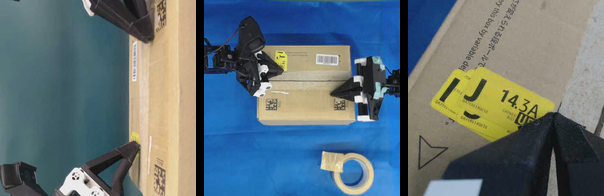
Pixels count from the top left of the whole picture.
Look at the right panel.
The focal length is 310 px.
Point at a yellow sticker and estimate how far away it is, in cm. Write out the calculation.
Position in the image: (493, 105)
Edges: (496, 124), (516, 84)
Span in pixels = sqrt((516 - 496)**2 + (124 - 84)**2) = 45 px
True span ~ 2.7 cm
Distance from the camera = focal length * true span / span in pixels = 310 * 2.7 / 45 = 18.6 cm
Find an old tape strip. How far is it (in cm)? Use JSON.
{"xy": [602, 64], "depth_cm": 20.6}
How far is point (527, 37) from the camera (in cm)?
19.5
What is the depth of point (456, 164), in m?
0.076
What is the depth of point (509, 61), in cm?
18.8
